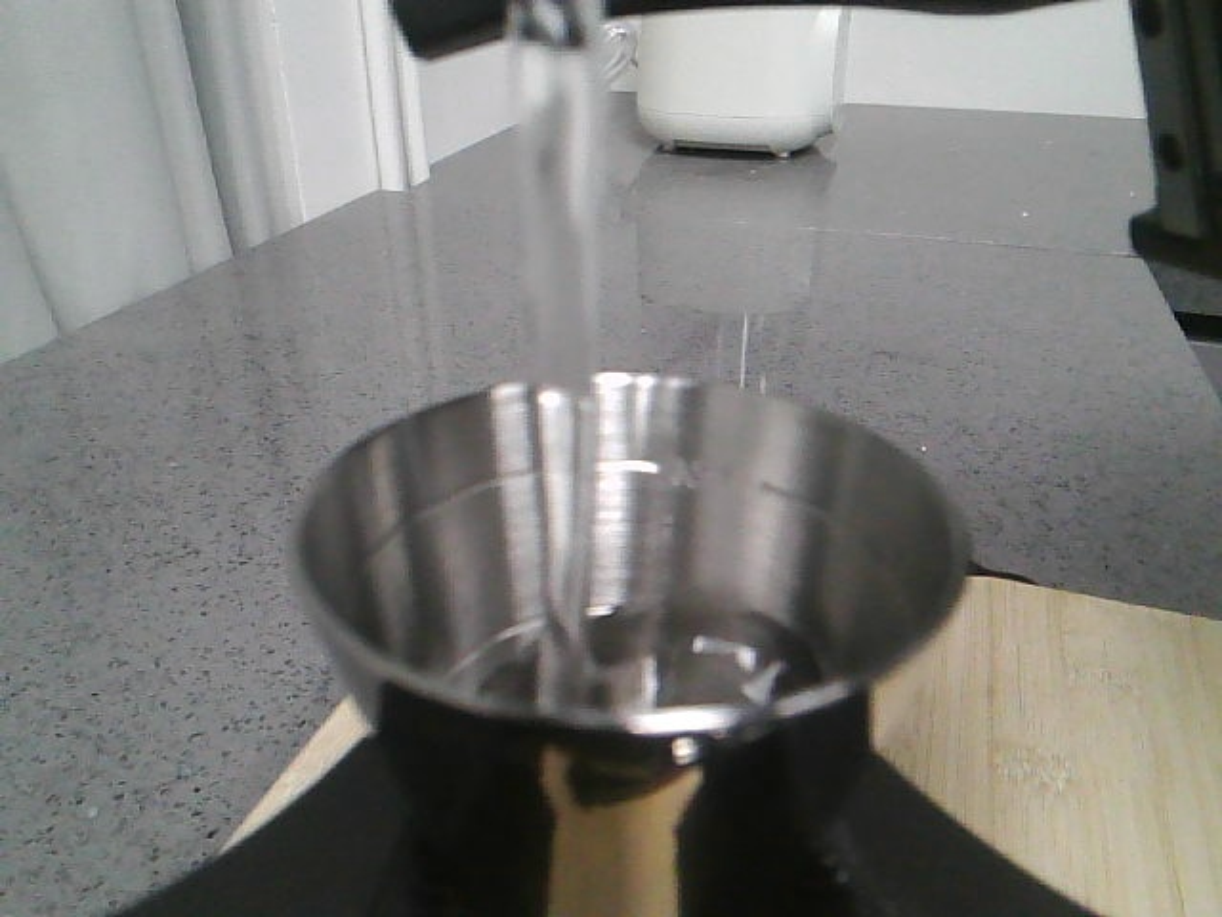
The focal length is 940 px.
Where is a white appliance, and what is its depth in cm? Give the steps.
Pixel: (728, 77)
Opposite edges: (638, 81), (839, 81)
Span in pixels = 839 - 638 = 201 px
Real span: about 20.6 cm
Distance from the camera = focal length * real span / span in pixels = 940 * 20.6 / 201 = 96.3 cm
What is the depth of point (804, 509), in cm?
12.2
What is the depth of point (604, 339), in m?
0.561
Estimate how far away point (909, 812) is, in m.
0.069
